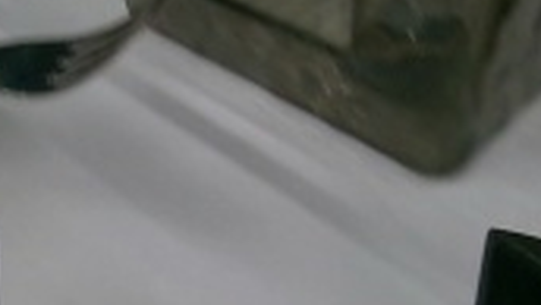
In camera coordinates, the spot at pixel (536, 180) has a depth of 21.1 cm.
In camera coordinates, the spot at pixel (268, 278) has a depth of 19.1 cm.
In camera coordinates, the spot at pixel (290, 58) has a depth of 22.4 cm.
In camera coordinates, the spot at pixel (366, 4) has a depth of 18.9 cm.
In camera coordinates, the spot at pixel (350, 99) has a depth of 21.6 cm.
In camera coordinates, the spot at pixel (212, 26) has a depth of 24.3 cm.
